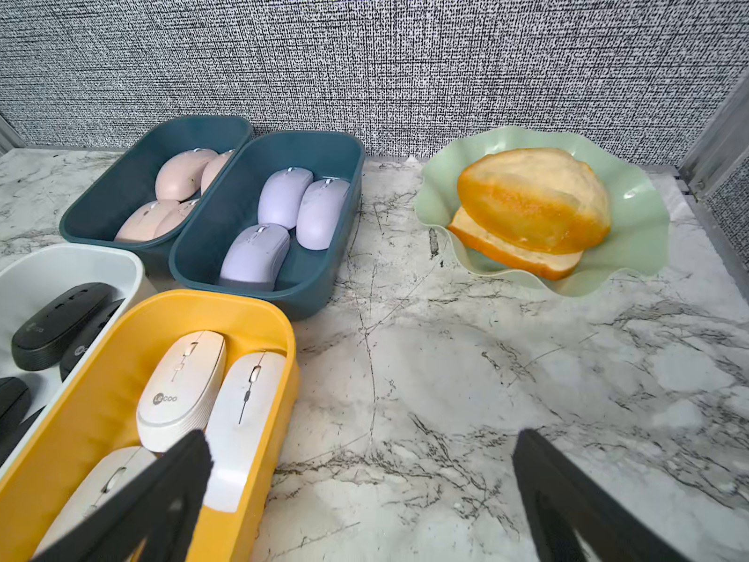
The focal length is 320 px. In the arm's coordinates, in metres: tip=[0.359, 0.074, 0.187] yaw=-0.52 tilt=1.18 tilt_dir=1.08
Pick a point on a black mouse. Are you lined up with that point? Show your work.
Black mouse: at (43, 338)
Spot straight below the gripper: (386, 520)
Error right in the picture ≈ -0.324 m
Error up in the picture ≈ 0.130 m
Picture right, in the arm's axes = (cos(yaw), sin(yaw)) = (cos(-0.52), sin(-0.52)) = (0.868, -0.497)
Picture up, in the arm's axes = (-sin(yaw), cos(yaw)) = (0.497, 0.868)
Move = error right * picture right + error up * picture up = -0.324 * (0.868, -0.497) + 0.130 * (0.497, 0.868) = (-0.217, 0.274) m
New position = tip + move = (0.359, 0.074) + (-0.217, 0.274) = (0.142, 0.348) m
Length of the move = sqrt((-0.217)^2 + 0.274^2) = 0.350 m
Lined up (within 0.02 m)? 0.350 >= 0.02, so no
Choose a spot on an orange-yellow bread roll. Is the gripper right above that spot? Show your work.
Orange-yellow bread roll: at (536, 197)
Spot straight below the gripper: (386, 520)
Error right in the picture ≈ 0.148 m
Error up in the picture ≈ 0.211 m
Picture right, in the arm's axes = (cos(yaw), sin(yaw)) = (cos(-0.52), sin(-0.52)) = (0.868, -0.497)
Picture up, in the arm's axes = (-sin(yaw), cos(yaw)) = (0.497, 0.868)
Move = error right * picture right + error up * picture up = 0.148 * (0.868, -0.497) + 0.211 * (0.497, 0.868) = (0.233, 0.110) m
New position = tip + move = (0.359, 0.074) + (0.233, 0.110) = (0.592, 0.184) m
Length of the move = sqrt(0.233^2 + 0.110^2) = 0.258 m
Lined up (within 0.02 m)? 0.258 >= 0.02, so no
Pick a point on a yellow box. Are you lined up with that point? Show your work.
Yellow box: at (90, 422)
Spot straight below the gripper: (386, 520)
Error right in the picture ≈ -0.228 m
Error up in the picture ≈ 0.055 m
Picture right, in the arm's axes = (cos(yaw), sin(yaw)) = (cos(-0.52), sin(-0.52)) = (0.868, -0.497)
Picture up, in the arm's axes = (-sin(yaw), cos(yaw)) = (0.497, 0.868)
Move = error right * picture right + error up * picture up = -0.228 * (0.868, -0.497) + 0.055 * (0.497, 0.868) = (-0.171, 0.161) m
New position = tip + move = (0.359, 0.074) + (-0.171, 0.161) = (0.188, 0.235) m
Length of the move = sqrt((-0.171)^2 + 0.161^2) = 0.235 m
Lined up (within 0.02 m)? 0.235 >= 0.02, so no
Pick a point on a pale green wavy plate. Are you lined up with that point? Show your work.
Pale green wavy plate: at (633, 248)
Spot straight below the gripper: (386, 520)
Error right in the picture ≈ 0.229 m
Error up in the picture ≈ 0.176 m
Picture right, in the arm's axes = (cos(yaw), sin(yaw)) = (cos(-0.52), sin(-0.52)) = (0.868, -0.497)
Picture up, in the arm's axes = (-sin(yaw), cos(yaw)) = (0.497, 0.868)
Move = error right * picture right + error up * picture up = 0.229 * (0.868, -0.497) + 0.176 * (0.497, 0.868) = (0.286, 0.039) m
New position = tip + move = (0.359, 0.074) + (0.286, 0.039) = (0.645, 0.113) m
Length of the move = sqrt(0.286^2 + 0.039^2) = 0.289 m
Lined up (within 0.02 m)? 0.289 >= 0.02, so no
